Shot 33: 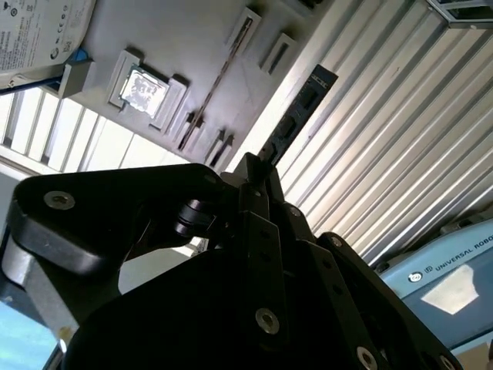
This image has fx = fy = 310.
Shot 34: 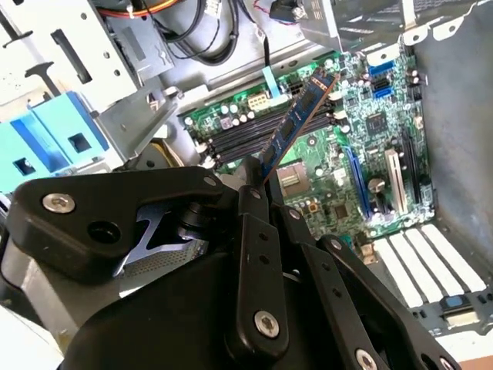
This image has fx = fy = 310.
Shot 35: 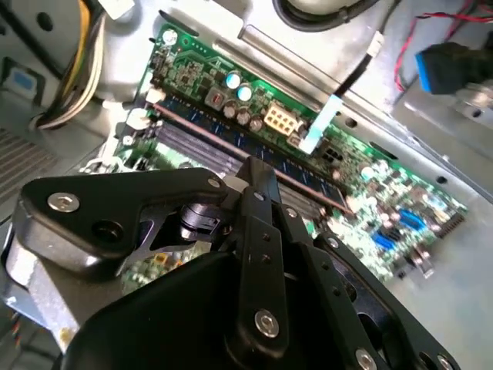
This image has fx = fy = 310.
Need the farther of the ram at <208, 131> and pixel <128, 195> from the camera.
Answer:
The ram at <208, 131>
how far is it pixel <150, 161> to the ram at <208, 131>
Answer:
Approximately 6.2 centimetres
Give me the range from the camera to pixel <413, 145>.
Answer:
Approximately 21.1 centimetres
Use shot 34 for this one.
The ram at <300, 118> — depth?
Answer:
Approximately 13.5 centimetres
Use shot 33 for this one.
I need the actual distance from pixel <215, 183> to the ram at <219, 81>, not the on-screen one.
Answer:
Approximately 20.7 centimetres
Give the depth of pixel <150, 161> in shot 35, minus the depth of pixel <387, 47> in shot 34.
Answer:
4.7 centimetres
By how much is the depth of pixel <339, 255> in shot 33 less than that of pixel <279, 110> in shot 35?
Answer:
7.0 centimetres
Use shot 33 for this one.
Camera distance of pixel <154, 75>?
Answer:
Approximately 28.7 centimetres
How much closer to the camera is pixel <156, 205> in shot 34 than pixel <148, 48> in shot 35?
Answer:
9.7 centimetres
